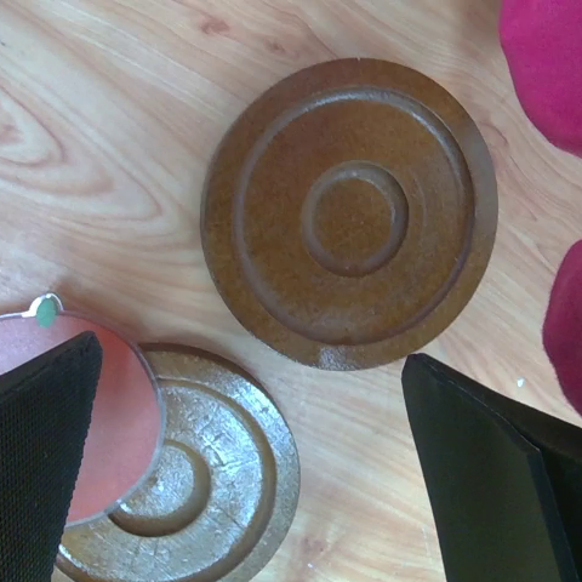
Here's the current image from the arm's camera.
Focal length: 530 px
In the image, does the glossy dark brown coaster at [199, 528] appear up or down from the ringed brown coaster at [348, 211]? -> down
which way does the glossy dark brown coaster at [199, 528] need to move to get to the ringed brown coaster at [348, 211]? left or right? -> right
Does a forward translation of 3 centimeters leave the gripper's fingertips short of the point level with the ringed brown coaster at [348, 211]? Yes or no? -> yes
